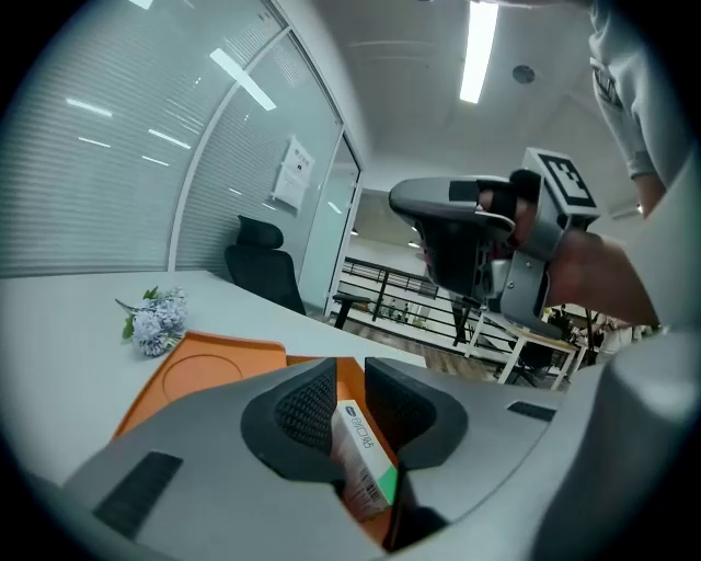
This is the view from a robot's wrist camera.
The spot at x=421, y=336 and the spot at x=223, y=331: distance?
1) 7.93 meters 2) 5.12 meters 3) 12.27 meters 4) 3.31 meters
4
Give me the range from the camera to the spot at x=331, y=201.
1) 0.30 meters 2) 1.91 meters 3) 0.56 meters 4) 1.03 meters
2
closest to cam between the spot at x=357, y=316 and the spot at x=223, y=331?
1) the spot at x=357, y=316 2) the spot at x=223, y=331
2
